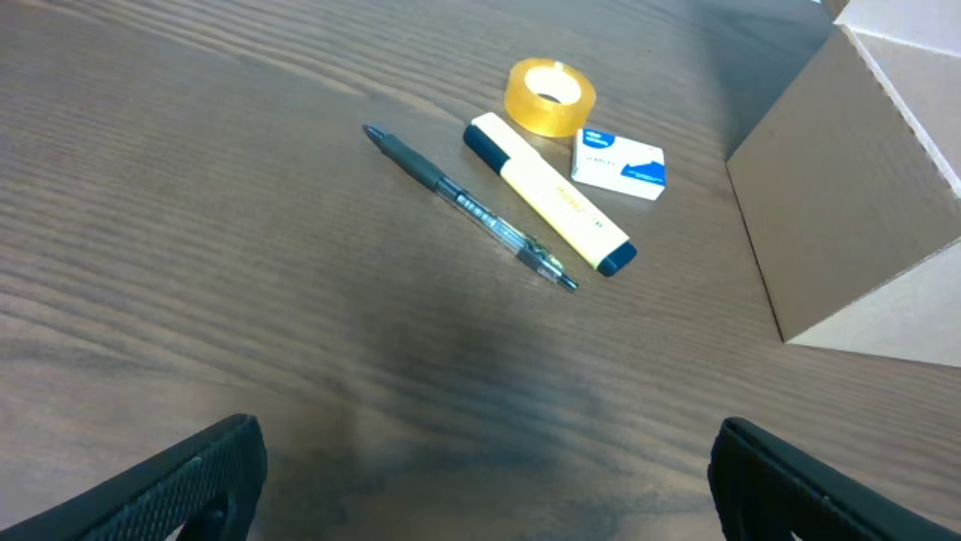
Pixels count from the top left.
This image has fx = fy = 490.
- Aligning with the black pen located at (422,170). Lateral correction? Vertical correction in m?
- 0.032 meters to the left; 0.007 meters up
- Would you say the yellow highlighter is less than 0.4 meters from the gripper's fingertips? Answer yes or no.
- Yes
